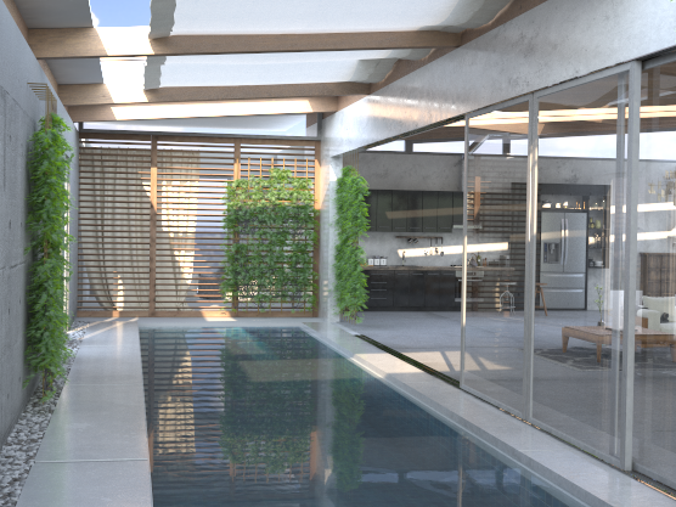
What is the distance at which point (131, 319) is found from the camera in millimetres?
17957

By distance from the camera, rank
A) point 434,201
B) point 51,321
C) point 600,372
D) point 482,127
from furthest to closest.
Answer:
point 434,201 > point 482,127 > point 51,321 > point 600,372

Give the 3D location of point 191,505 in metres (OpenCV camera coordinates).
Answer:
(-0.87, 1.49, 6.39)

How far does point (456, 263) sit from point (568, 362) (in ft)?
42.6

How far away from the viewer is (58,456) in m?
7.31

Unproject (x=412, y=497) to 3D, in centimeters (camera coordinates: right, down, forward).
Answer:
(46, 150, 663)

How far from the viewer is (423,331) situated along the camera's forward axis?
1658 centimetres

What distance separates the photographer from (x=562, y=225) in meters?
8.24

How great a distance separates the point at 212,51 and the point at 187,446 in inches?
163

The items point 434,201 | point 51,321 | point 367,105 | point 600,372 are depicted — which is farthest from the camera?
point 434,201

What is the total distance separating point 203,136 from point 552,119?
35.3 feet

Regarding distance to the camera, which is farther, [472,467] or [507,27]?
[507,27]

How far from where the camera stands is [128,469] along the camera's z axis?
6.94 meters

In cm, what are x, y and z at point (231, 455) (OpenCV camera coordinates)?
(-76, 145, 778)

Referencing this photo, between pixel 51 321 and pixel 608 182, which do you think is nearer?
pixel 608 182

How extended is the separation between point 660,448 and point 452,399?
11.1ft

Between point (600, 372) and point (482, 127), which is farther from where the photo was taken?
point (482, 127)

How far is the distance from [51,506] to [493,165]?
5341mm

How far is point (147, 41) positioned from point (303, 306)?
9.02 meters

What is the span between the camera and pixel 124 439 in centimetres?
791

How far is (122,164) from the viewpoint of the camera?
61.3 ft

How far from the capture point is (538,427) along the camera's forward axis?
8662 millimetres

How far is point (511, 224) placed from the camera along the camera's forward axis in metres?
9.36
